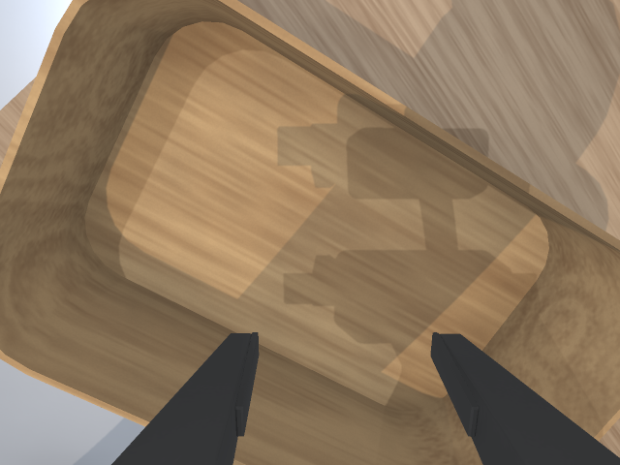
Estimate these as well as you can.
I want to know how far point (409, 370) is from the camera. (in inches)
10.0 in
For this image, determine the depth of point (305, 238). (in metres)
0.231 m
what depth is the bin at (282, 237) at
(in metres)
0.231 m
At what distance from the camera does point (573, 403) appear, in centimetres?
18.4 cm
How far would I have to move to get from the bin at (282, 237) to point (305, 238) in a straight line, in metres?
0.012 m
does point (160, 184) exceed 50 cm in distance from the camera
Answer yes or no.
No
